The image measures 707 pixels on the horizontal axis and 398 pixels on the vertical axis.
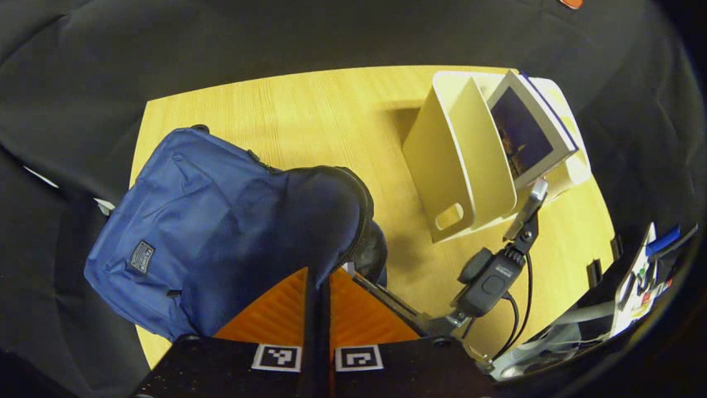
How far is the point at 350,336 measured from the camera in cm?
8.7

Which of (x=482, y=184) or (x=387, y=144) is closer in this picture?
(x=482, y=184)

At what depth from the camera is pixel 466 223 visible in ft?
1.129

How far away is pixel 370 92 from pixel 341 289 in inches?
21.57

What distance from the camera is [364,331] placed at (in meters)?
0.091

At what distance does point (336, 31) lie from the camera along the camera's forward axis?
0.423 metres

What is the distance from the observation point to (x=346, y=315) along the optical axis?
10.2 centimetres

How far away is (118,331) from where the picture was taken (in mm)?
370

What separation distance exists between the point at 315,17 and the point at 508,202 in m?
0.480

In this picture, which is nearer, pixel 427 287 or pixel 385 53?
pixel 427 287

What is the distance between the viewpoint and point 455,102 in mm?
420

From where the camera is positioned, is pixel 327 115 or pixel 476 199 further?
pixel 327 115

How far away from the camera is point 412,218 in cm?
46.0

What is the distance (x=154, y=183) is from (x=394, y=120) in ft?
1.547

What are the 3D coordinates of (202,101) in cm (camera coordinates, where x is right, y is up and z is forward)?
(-33.1, 24.0, 48.2)

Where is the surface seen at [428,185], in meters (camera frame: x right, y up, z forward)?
(0.128, 0.023, 0.442)

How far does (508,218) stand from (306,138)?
1.489ft

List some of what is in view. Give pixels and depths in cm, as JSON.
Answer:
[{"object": "bookshelf", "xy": [460, 161], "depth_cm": 33.6}]
